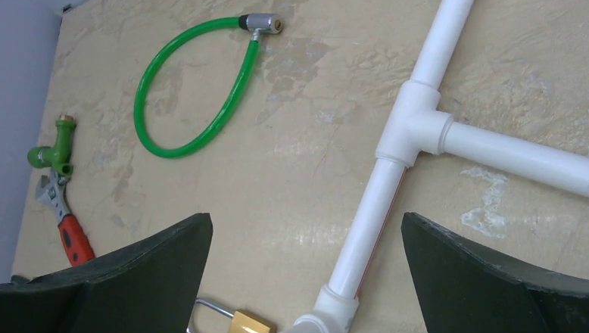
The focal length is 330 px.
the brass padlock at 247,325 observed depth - 0.317 m.
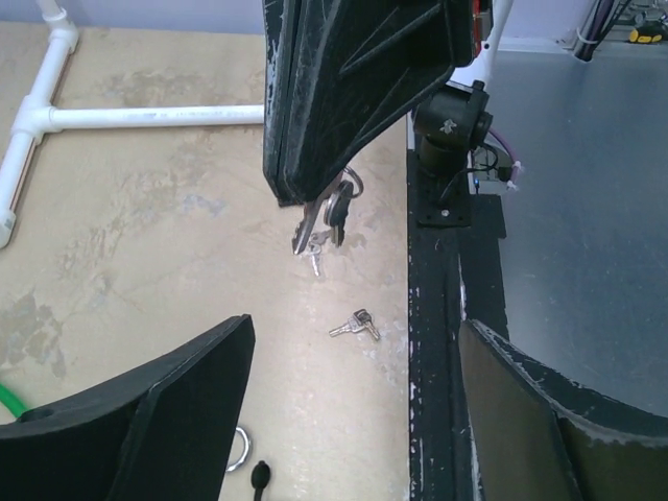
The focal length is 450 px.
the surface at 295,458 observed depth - 0.442 m.
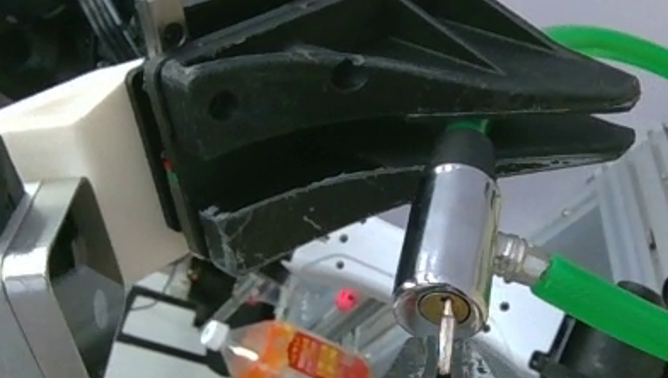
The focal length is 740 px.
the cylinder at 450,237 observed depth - 0.160 m.
